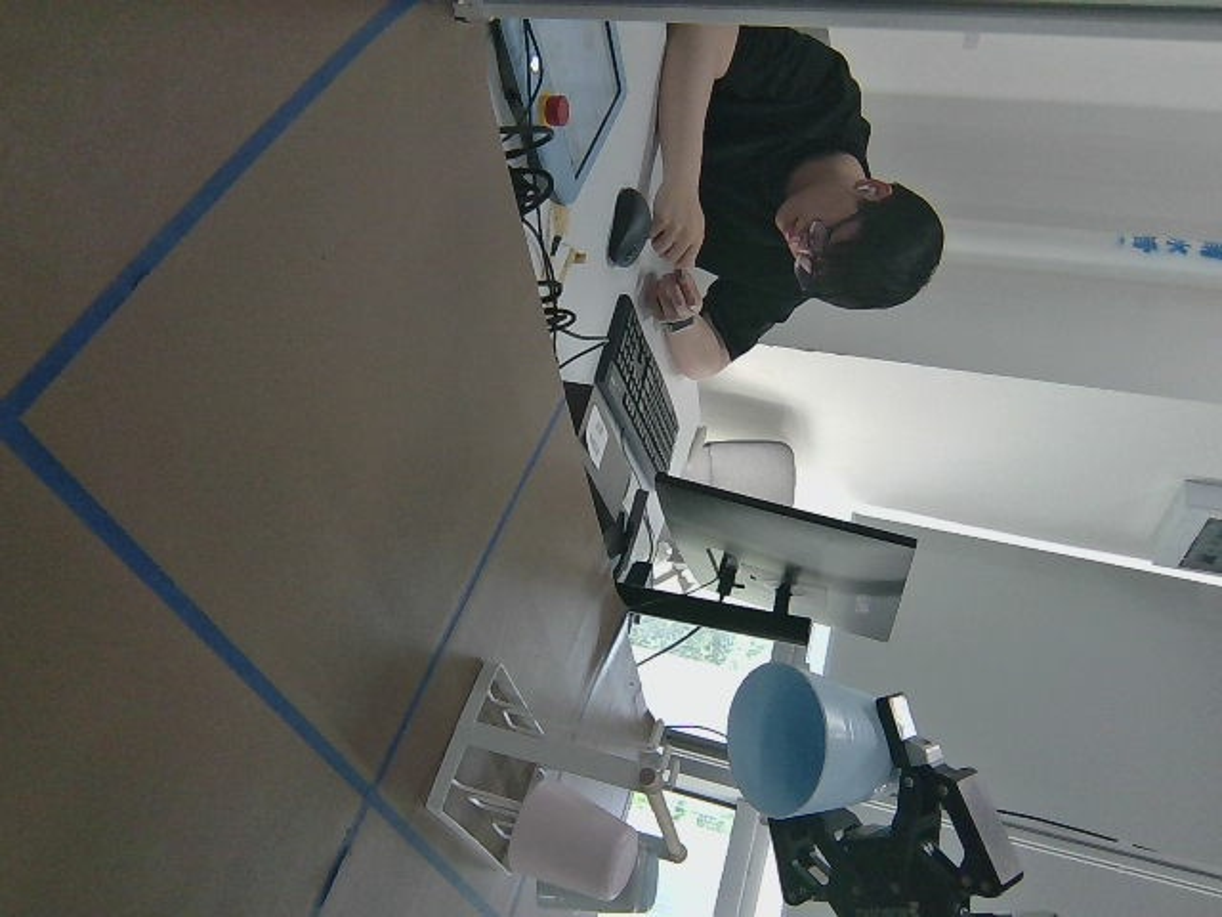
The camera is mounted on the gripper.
Prompt: A rope from the camera is just long enough to reach the mouse. Would it reach the blue cup too?
(A) no (B) yes
Response: B

Prompt: If depth keying removed only the more distant of the blue cup and the mouse, would the mouse disappear from the picture?
(A) yes (B) no
Response: A

Prompt: Is the pixel column number of the blue cup lower than that of the image's centre column?
(A) no (B) yes
Response: A

